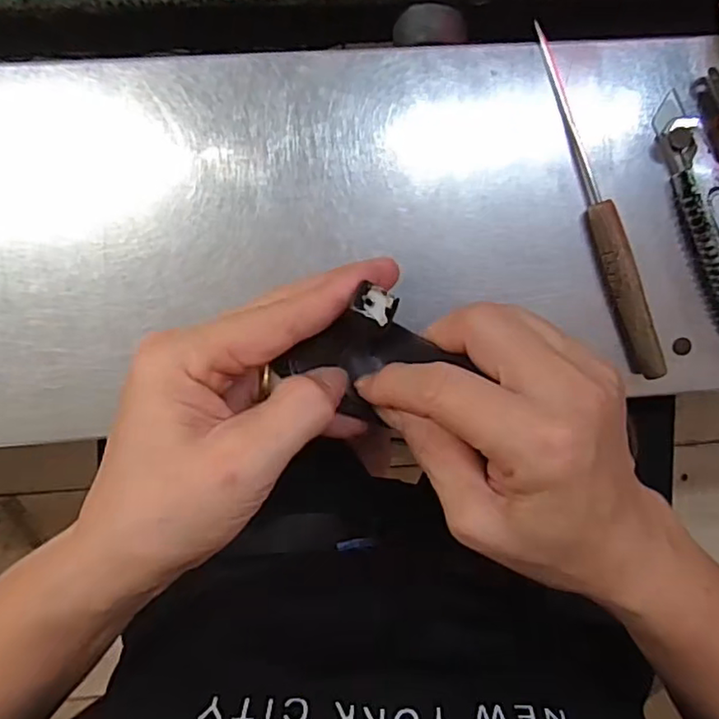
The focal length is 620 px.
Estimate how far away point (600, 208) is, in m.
0.331
